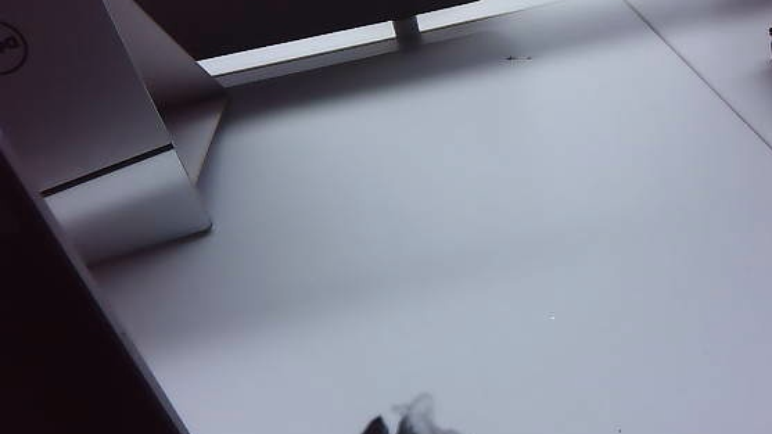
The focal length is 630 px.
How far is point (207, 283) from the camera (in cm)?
35.1
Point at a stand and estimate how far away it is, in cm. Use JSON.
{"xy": [136, 208], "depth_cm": 37.3}
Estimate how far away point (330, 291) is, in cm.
32.7
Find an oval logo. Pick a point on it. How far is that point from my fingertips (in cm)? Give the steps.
Where the fingertips would meet: at (392, 421), depth ≈ 9.6 cm
Oval logo: at (11, 46), depth ≈ 31.3 cm
Forward = object depth - fingertip depth = 31.3 - 9.6 = 21.7 cm
Right of the fingertips ≈ -20.9 cm
Down from the fingertips ≈ -10.1 cm
Distance = sqrt(forward^2 + right^2 + down^2) = sqrt(21.7^2 + (-20.9)^2 + (-10.1)^2) = 31.8 cm
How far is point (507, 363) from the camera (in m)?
0.268
